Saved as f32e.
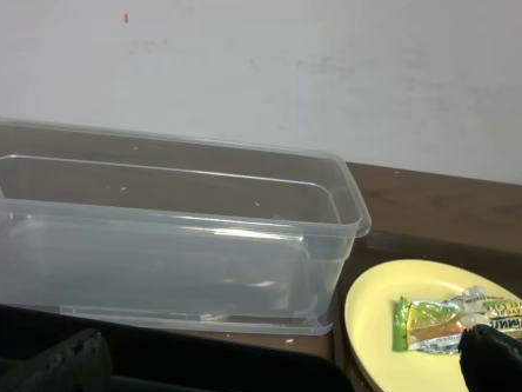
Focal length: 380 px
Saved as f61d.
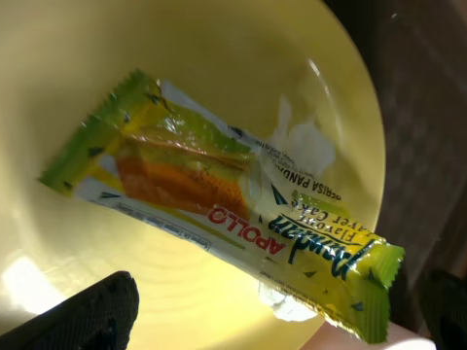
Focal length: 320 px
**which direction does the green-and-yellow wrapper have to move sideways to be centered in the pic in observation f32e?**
left

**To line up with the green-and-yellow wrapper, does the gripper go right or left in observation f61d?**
left

